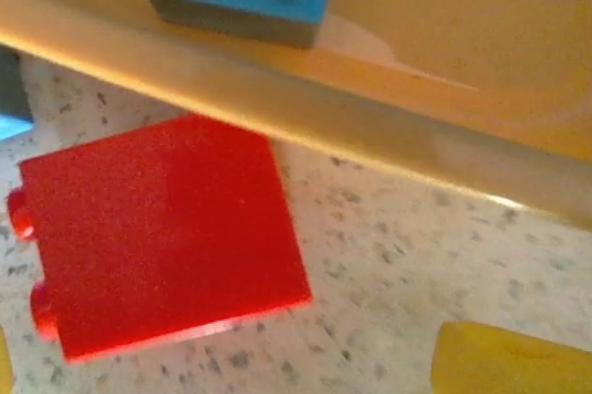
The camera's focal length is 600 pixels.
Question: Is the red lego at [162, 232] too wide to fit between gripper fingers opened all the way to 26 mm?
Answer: Yes.

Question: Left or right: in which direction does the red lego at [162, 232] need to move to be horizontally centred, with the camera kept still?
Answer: Right.

